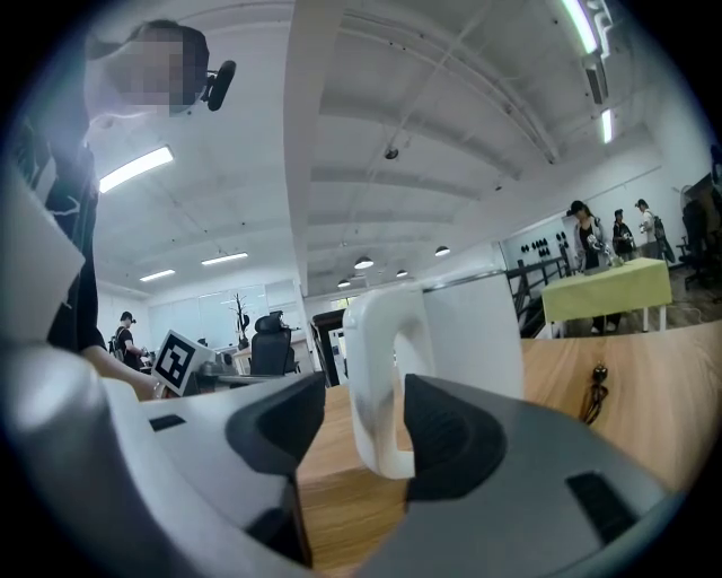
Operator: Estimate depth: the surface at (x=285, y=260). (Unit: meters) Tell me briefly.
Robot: Estimated at 5.55 m.
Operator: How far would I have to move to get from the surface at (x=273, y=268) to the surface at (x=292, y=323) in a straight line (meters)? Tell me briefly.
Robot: Roughly 2.01 m.
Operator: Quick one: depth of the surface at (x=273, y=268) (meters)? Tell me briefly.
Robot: I'd estimate 5.42 m.
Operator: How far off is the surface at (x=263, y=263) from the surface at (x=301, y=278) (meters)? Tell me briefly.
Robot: It comes to 1.95 m.
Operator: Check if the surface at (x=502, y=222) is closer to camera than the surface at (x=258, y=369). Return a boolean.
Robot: False
